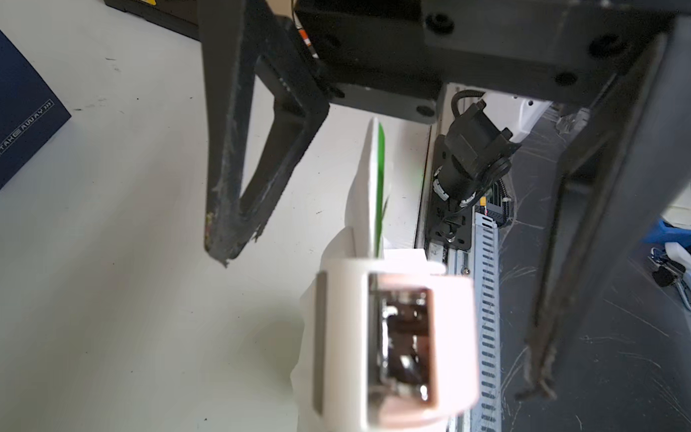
Point column 647, row 216 has a depth from the camera of 69 mm.
Between point column 332, row 74 and point column 180, row 317, the one closer to the camera is point column 332, row 74.
Ranking point column 139, row 226 and point column 380, row 96 by depth, the farther comes out as point column 139, row 226.
The estimated distance from point column 332, row 74 to point column 139, row 226 is 363 mm.
The depth of point column 75, row 246 is 387 mm.
From where the picture was taken, point column 48, row 139 is about 435 mm away.
